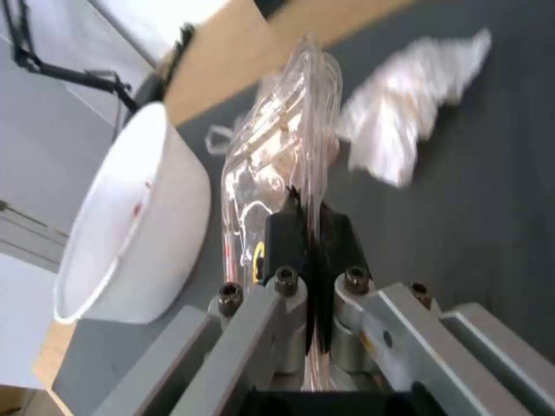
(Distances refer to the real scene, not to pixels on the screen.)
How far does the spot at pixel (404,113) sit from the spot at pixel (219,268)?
9.0 inches

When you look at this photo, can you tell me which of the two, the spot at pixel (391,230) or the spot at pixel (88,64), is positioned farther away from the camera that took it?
the spot at pixel (88,64)

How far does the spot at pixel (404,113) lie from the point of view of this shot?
8.1 inches

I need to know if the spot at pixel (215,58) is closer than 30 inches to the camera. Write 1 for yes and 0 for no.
1

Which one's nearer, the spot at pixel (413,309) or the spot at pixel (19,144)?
the spot at pixel (413,309)

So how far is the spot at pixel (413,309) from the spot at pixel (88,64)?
43.8 inches

